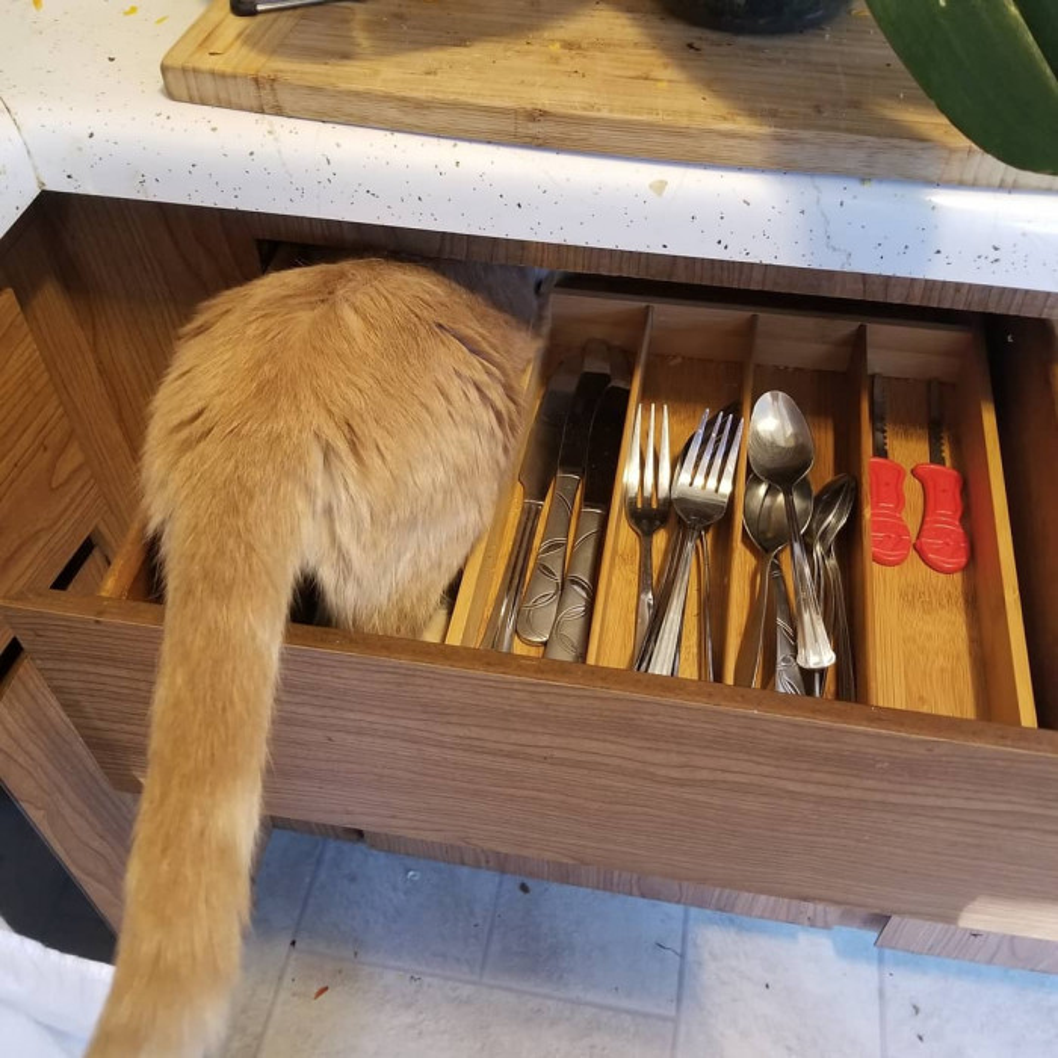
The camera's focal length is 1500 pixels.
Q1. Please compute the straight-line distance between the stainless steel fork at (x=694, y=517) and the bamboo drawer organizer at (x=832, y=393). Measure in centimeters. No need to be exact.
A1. 15 centimeters

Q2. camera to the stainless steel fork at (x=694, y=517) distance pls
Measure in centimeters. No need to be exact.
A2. 94 centimeters

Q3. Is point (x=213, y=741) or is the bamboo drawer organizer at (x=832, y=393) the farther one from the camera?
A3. the bamboo drawer organizer at (x=832, y=393)

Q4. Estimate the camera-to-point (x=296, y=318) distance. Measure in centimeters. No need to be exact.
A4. 82 centimeters

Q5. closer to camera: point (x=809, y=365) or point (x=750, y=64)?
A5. point (x=750, y=64)

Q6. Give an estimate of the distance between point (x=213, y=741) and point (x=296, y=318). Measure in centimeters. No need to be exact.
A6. 24 centimeters

